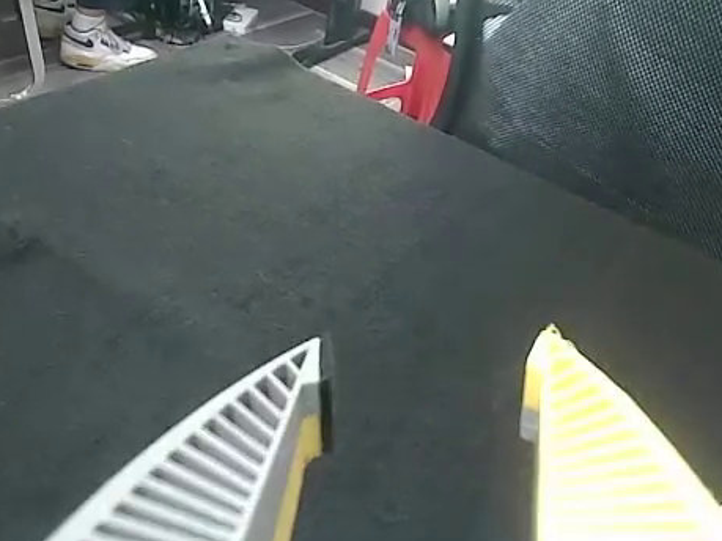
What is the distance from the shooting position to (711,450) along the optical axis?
0.367m

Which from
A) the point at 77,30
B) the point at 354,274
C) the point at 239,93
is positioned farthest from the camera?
the point at 77,30

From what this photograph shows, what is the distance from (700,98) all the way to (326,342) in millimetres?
442

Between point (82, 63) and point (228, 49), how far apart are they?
1.282 meters

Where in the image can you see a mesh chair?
(669,62)

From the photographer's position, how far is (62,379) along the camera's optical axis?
337 mm

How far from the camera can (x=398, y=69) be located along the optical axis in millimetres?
1989

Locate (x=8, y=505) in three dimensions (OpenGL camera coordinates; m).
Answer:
(-0.138, -0.092, -0.288)

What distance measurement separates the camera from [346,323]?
391mm

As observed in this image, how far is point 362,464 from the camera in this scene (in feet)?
1.065

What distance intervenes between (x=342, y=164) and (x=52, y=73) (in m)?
1.438

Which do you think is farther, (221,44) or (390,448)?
(221,44)

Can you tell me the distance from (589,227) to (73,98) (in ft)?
1.245

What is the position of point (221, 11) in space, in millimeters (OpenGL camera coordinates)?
(-406, 750, -2039)

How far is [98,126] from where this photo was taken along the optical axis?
0.491 metres

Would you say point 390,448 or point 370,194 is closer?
point 390,448

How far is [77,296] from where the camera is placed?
1.233ft

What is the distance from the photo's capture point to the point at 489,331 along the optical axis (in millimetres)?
407
